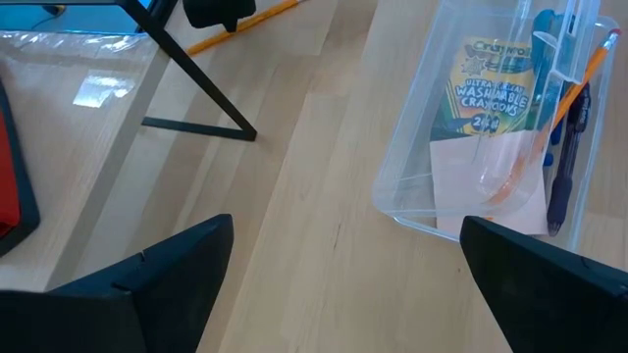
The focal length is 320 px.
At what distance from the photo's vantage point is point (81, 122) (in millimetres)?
201

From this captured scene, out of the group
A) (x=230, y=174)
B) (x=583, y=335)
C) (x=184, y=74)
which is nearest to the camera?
(x=583, y=335)

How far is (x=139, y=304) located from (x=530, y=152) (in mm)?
263

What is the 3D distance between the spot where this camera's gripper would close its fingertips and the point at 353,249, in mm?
174

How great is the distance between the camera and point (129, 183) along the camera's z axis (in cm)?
36.1

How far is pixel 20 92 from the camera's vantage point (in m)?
0.227

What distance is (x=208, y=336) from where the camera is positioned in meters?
0.281

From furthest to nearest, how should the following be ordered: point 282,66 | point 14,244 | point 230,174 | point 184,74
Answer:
point 184,74, point 282,66, point 230,174, point 14,244

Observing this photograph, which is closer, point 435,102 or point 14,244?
point 14,244

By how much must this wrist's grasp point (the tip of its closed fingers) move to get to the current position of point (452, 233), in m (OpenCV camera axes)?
(0.098, 0.024, 0.143)

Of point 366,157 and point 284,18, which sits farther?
point 284,18

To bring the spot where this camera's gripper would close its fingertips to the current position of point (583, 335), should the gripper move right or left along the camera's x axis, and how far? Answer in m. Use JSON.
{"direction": "right", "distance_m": 0.043}

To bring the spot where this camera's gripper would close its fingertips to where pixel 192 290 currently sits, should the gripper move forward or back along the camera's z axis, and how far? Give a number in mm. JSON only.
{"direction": "back", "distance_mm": 27}

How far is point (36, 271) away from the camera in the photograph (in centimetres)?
17.1

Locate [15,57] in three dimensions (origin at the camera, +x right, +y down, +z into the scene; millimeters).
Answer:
(-230, -93, 240)

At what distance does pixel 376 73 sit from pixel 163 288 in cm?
31.0

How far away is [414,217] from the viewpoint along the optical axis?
273 mm

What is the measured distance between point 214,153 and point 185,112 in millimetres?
75

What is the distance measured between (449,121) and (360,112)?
0.088 m

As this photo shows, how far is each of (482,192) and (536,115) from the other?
0.071m

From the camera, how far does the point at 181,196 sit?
338mm

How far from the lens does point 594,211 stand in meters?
0.242

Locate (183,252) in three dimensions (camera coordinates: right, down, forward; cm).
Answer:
(-3.3, 1.8, 7.8)

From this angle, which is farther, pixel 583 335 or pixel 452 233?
pixel 452 233

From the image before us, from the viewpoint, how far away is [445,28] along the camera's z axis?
32.8cm

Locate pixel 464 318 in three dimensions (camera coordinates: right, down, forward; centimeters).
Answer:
(11.2, 10.5, 23.9)

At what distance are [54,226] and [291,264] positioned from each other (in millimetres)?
173
